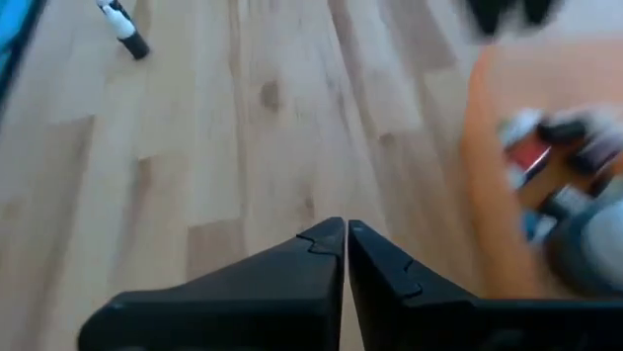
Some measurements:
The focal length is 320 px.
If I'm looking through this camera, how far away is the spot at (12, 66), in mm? The spot at (12, 66) sits about 328 millimetres away.
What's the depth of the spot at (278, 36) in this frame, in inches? It's 11.7 inches away.
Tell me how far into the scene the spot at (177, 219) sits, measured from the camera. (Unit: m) Maybe 0.226 metres.
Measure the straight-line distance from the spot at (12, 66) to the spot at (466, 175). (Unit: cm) Estimated: 43.4 centimetres.
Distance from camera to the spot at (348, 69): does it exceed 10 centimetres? Yep.
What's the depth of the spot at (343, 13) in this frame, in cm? The depth is 30.1 centimetres.
